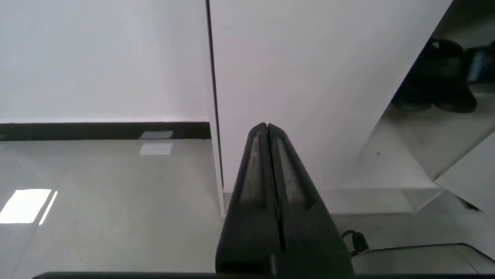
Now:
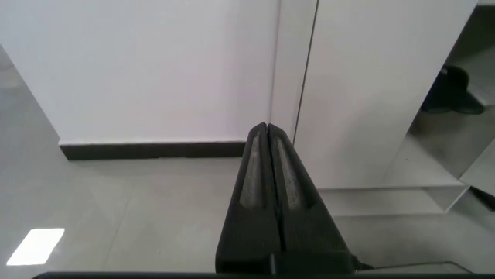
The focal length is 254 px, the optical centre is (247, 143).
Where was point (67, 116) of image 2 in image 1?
out of view
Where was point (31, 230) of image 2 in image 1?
out of view
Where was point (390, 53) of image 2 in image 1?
[332, 23]
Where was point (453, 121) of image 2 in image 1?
[434, 113]
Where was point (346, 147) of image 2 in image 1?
[293, 142]
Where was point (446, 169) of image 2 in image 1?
[420, 168]
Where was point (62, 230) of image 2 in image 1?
out of view
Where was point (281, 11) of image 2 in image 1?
out of view
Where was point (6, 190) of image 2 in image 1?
out of view
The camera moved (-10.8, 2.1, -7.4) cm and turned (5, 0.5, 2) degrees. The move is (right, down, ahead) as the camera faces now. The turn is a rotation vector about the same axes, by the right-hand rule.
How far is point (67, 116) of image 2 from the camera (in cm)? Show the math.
Same point in image 1: out of view, so can't triangulate
Depth ≈ 58.4 cm
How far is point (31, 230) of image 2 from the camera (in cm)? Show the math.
Same point in image 1: out of view, so can't triangulate
Depth ≈ 51.2 cm
